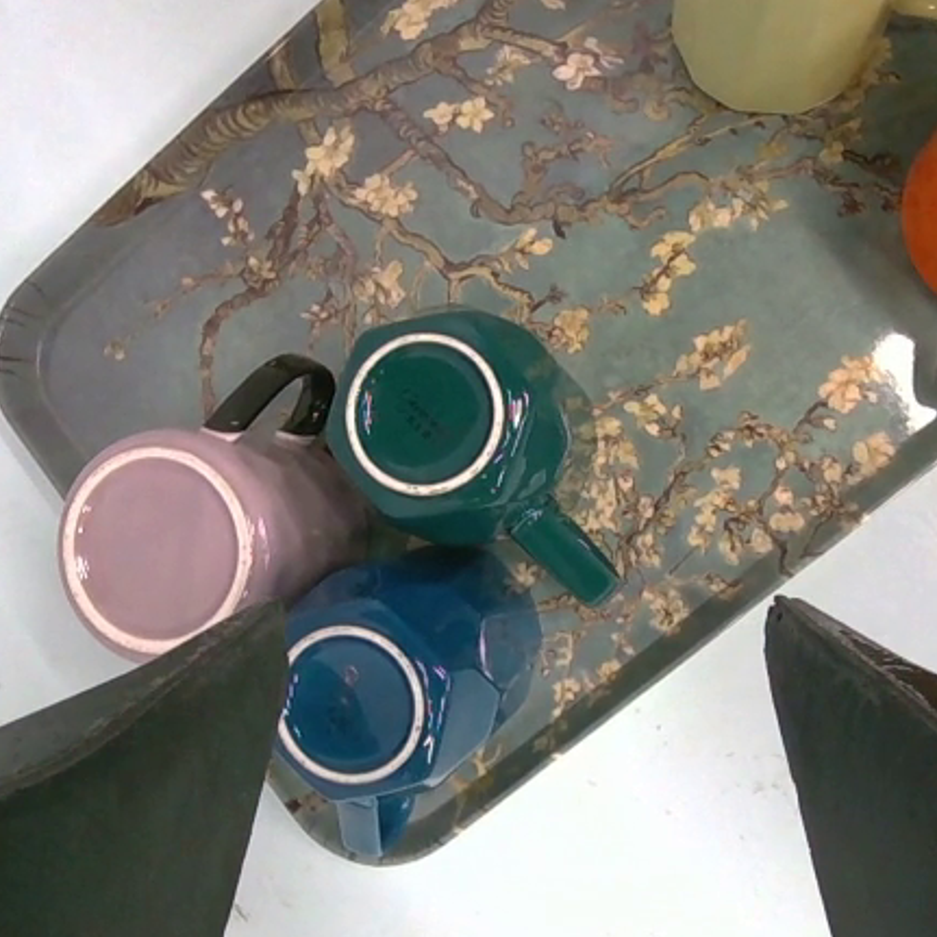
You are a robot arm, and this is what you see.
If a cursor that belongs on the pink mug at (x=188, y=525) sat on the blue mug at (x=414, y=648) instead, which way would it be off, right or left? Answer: right
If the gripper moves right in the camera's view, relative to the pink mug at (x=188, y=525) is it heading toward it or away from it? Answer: away from it
